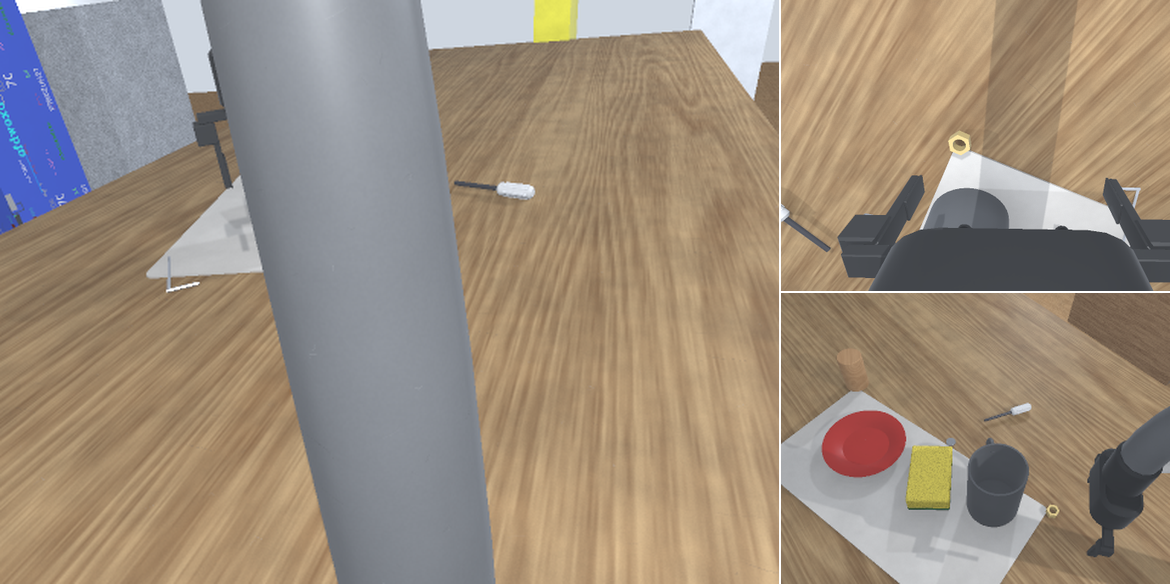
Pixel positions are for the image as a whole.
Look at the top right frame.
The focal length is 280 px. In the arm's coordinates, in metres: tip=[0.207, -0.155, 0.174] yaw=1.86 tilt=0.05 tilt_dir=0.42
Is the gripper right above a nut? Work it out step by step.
Nut: at (958, 148)
Going straight down, the gripper lands at: (1014, 109)
Offset right in the image ≈ -0.054 m
Offset up in the image ≈ -0.038 m
Image right, in the arm's axes = (cos(yaw), sin(yaw)) = (cos(1.86), sin(1.86)) = (-0.285, 0.958)
Image up, in the arm's axes = (-sin(yaw), cos(yaw)) = (-0.958, -0.285)
Move = offset right × image right + offset up × image up = -0.054 × (-0.285, 0.958) + (-0.038) × (-0.958, -0.285) = (0.052, -0.041) m
Goal = tip + move = (0.207, -0.155) + (0.052, -0.041) = (0.259, -0.196) m
Distance to move = √(0.052² + (-0.041)²) = 0.066 m
Lined up (within 0.02 m)? 0.066 ≥ 0.02, so no
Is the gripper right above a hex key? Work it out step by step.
Hex key: at (1134, 200)
Going straight down, the gripper lands at: (1014, 109)
Offset right in the image ≈ 0.134 m
Offset up in the image ≈ -0.103 m
Image right, in the arm's axes = (cos(yaw), sin(yaw)) = (cos(1.86), sin(1.86)) = (-0.285, 0.958)
Image up, in the arm's axes = (-sin(yaw), cos(yaw)) = (-0.958, -0.285)
Move = offset right × image right + offset up × image up = 0.134 × (-0.285, 0.958) + (-0.103) × (-0.958, -0.285) = (0.060, 0.158) m
Goal = tip + move = (0.207, -0.155) + (0.060, 0.158) = (0.267, 0.003) m
Distance to move = √(0.060² + 0.158²) = 0.169 m
Lined up (within 0.02 m)? 0.169 ≥ 0.02, so no
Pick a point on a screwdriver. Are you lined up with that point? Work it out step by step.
Screwdriver: at (783, 214)
Going straight down, the gripper lands at: (1014, 109)
Offset right in the image ≈ -0.253 m
Offset up in the image ≈ -0.124 m
Image right, in the arm's axes = (cos(yaw), sin(yaw)) = (cos(1.86), sin(1.86)) = (-0.285, 0.958)
Image up, in the arm's axes = (-sin(yaw), cos(yaw)) = (-0.958, -0.285)
Move = offset right × image right + offset up × image up = -0.253 × (-0.285, 0.958) + (-0.124) × (-0.958, -0.285) = (0.191, -0.207) m
Goal = tip + move = (0.207, -0.155) + (0.191, -0.207) = (0.398, -0.362) m
Distance to move = √(0.191² + (-0.207)²) = 0.282 m
Lined up (within 0.02 m)? 0.282 ≥ 0.02, so no
